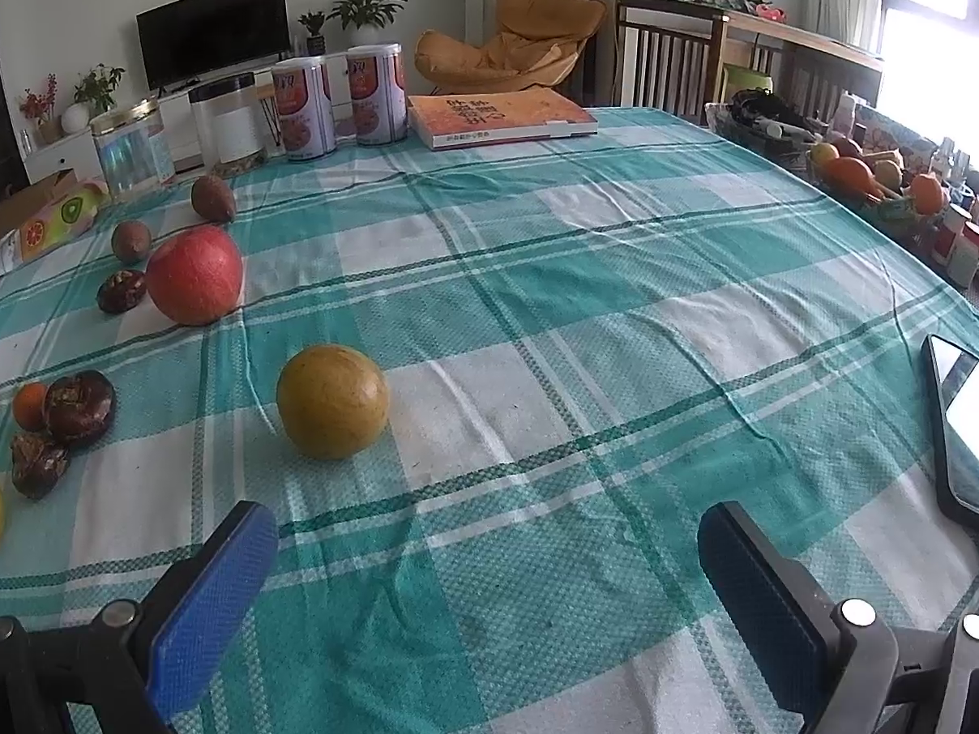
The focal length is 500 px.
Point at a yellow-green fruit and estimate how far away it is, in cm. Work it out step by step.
Pixel: (331, 394)
Endpoints: (333, 344), (333, 458)
Span in pixels = 458 − 344 = 114 px
Physical span ≈ 4.7 cm
Distance = focal length × physical span ÷ span in pixels = 500 × 4.7 ÷ 114 = 20.6 cm
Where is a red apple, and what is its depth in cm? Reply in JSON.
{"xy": [195, 270], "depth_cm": 26.0}
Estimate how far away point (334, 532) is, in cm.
18.3
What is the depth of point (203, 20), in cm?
191.1
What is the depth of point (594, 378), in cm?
24.9
